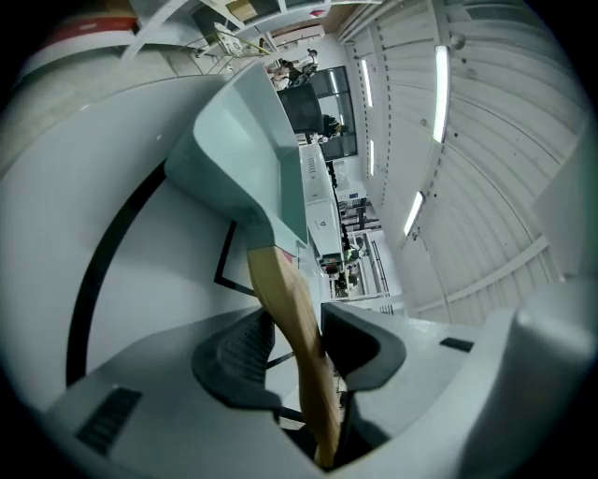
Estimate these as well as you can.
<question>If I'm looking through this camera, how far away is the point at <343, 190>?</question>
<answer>approximately 14.9 feet</answer>
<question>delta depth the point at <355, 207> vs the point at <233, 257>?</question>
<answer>approximately 14.6 feet</answer>
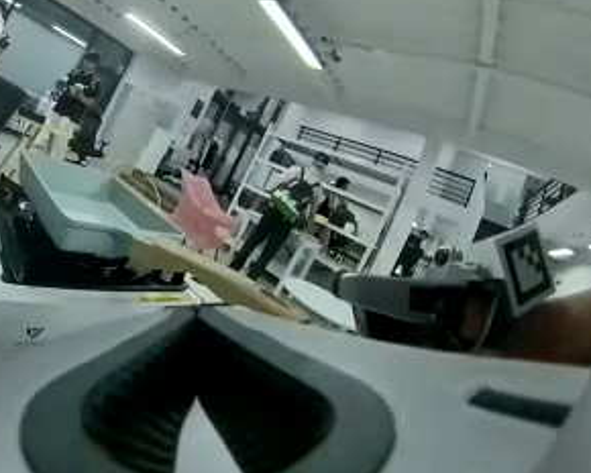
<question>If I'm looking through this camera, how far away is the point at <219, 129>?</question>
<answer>approximately 14.8 feet</answer>
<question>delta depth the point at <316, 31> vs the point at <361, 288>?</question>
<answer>approximately 8.9 feet</answer>
